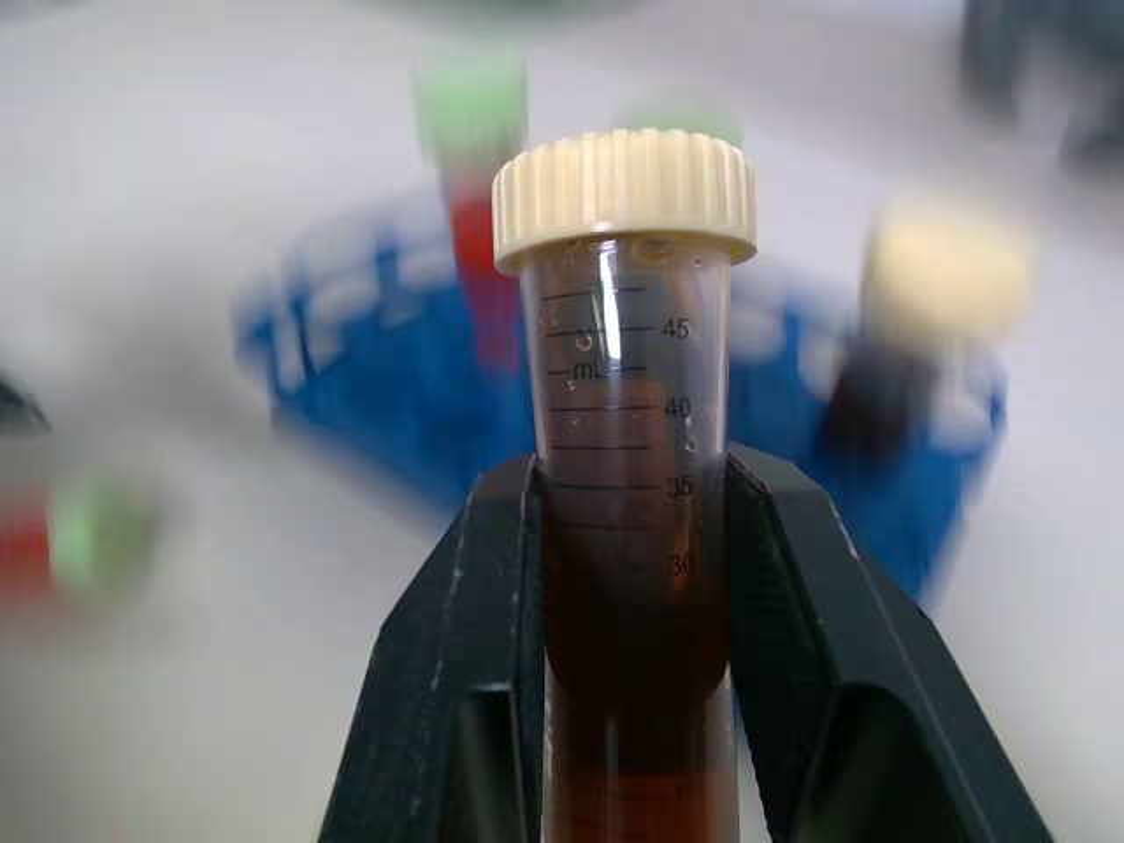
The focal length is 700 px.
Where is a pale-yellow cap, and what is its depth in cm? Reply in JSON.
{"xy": [626, 180], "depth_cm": 7.6}
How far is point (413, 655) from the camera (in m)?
0.06
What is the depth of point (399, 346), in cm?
25.5
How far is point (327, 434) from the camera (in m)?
0.24
